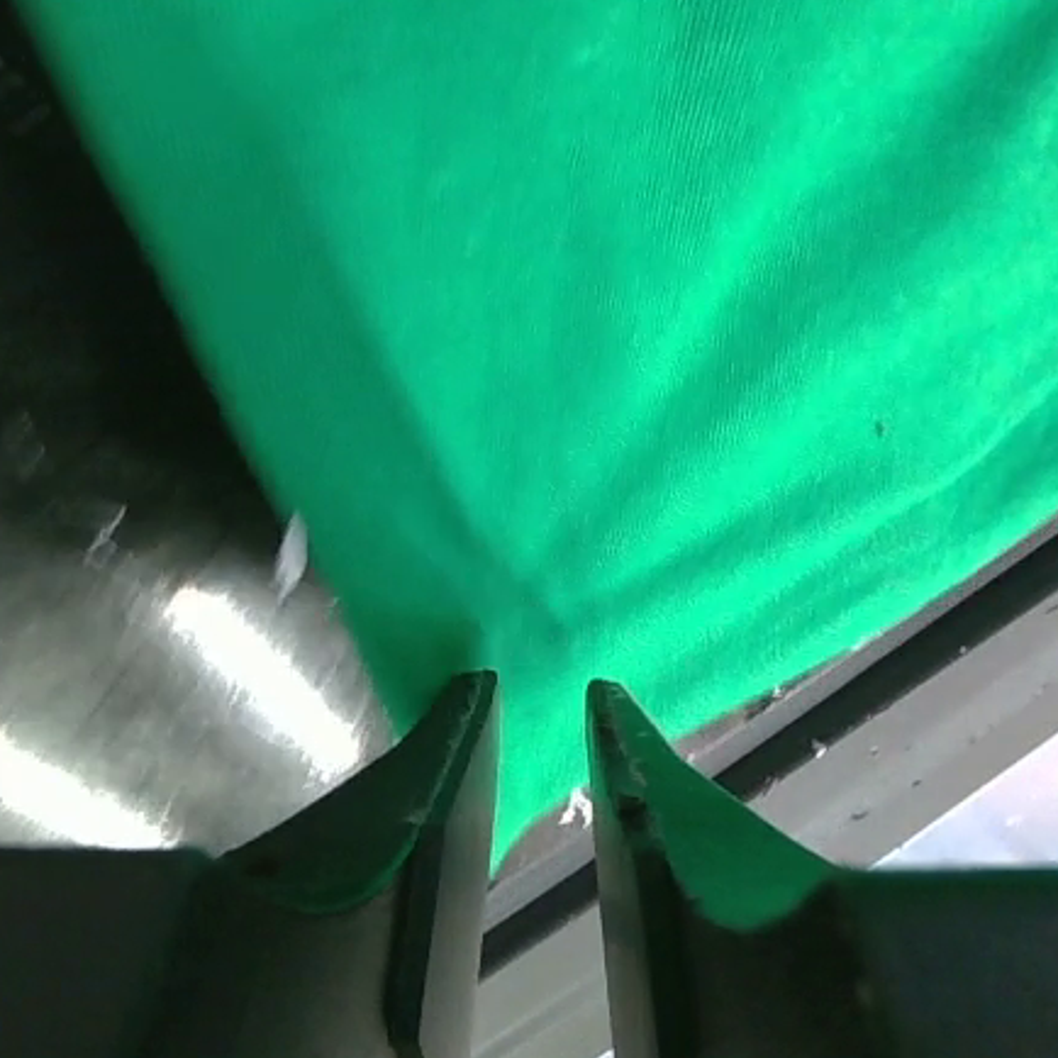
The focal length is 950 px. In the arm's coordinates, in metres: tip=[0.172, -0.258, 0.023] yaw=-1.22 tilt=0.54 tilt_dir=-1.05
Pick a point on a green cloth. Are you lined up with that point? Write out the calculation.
Green cloth: at (659, 325)
Where the gripper would land: (522, 676)
Offset right in the image ≈ 0.022 m
Offset up in the image ≈ 0.055 m
Image right, in the arm's axes = (cos(yaw), sin(yaw)) = (cos(-1.22), sin(-1.22)) = (0.344, -0.939)
Image up, in the arm's axes = (-sin(yaw), cos(yaw)) = (0.939, 0.344)
Move = offset right · image right + offset up · image up = 0.022 · (0.344, -0.939) + 0.055 · (0.939, 0.344) = (0.059, -0.002) m
Target = tip + move = (0.172, -0.258) + (0.059, -0.002) = (0.231, -0.260) m
Distance to move = √(0.059² + (-0.002)²) = 0.059 m
Lined up (within 0.02 m)? 0.059 ≥ 0.02, so no
